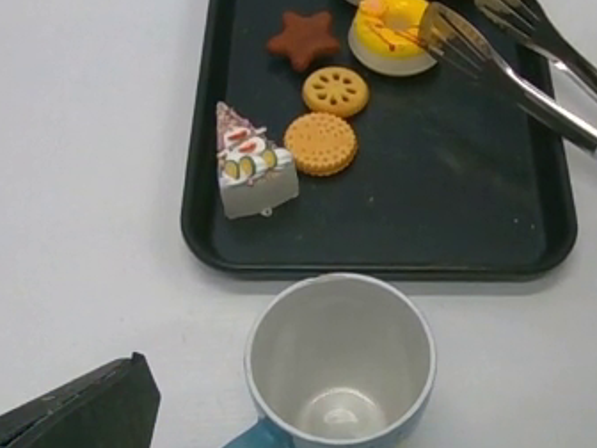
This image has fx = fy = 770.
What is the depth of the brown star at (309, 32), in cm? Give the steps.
True size ≈ 4.9 cm
Endpoints: (271, 53), (331, 21)
Size in pixels = √((331 - 271)² + (53 - 21)²) = 68 px
Distance from the camera = focal length · true size / size in pixels = 770 · 4.9 / 68 = 55.5 cm
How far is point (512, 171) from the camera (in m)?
0.52
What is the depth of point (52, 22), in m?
0.55
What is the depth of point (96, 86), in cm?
52.4
